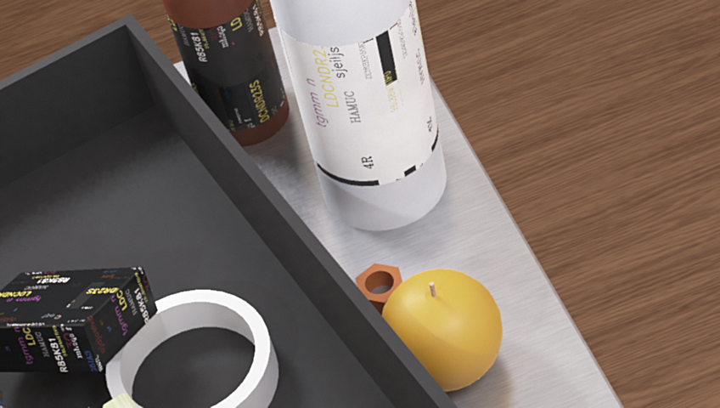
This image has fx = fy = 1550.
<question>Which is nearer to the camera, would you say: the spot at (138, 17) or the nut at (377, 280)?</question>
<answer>the nut at (377, 280)</answer>
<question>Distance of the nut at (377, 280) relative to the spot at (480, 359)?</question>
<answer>about 10.5 cm</answer>
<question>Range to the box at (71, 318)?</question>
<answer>about 82.1 cm</answer>
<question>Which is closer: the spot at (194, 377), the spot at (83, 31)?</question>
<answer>the spot at (194, 377)</answer>
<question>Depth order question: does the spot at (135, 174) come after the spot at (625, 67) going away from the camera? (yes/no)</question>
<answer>no</answer>
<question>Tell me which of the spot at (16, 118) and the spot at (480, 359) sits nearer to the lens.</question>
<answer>the spot at (480, 359)</answer>
